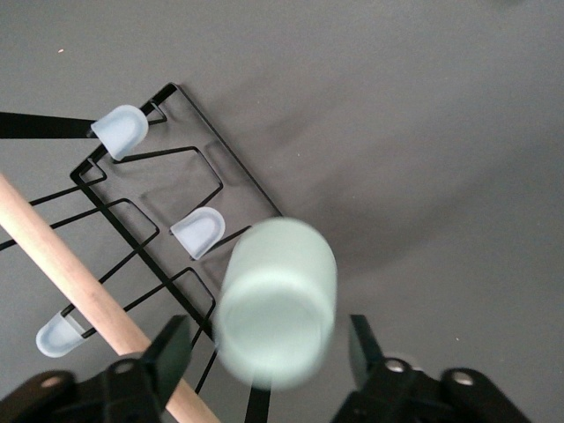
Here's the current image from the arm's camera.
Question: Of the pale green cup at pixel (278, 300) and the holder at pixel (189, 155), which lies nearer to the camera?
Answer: The pale green cup is closer.

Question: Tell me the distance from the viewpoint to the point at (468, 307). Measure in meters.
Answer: 0.337 m.

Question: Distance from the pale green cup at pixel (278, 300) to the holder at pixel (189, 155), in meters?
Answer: 0.200 m or so.

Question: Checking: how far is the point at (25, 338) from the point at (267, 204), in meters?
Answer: It comes to 0.287 m.

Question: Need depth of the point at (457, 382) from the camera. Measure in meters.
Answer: It's roughly 0.098 m from the lens.

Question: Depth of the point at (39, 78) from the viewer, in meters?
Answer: Close to 0.300 m.

